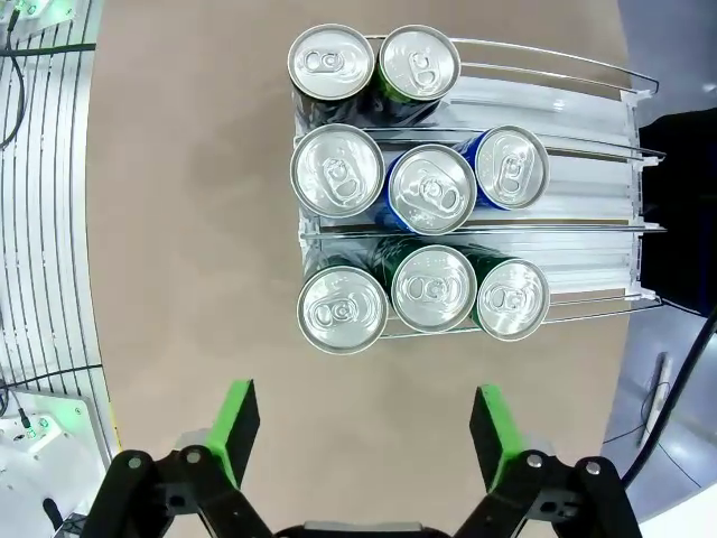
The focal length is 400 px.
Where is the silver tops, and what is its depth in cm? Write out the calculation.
Position in the image: (431, 188)
Endpoints: (431, 145), (431, 234)
Size in the image = 234 − 145 = 89 px
Real size ≈ 5.1 cm
Depth = focal length × real size ÷ size in the image = 400 × 5.1 ÷ 89 = 22.9 cm
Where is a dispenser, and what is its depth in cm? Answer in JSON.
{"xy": [583, 79], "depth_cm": 34.9}
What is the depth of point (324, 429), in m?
0.39
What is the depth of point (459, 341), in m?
0.39
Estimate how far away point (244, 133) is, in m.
0.34
